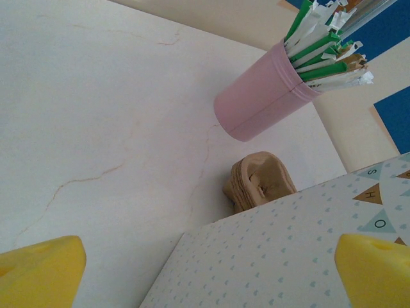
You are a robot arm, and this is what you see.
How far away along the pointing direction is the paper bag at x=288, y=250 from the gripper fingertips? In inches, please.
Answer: 1.8 in
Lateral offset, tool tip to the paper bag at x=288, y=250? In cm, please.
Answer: Right: 5.0 cm
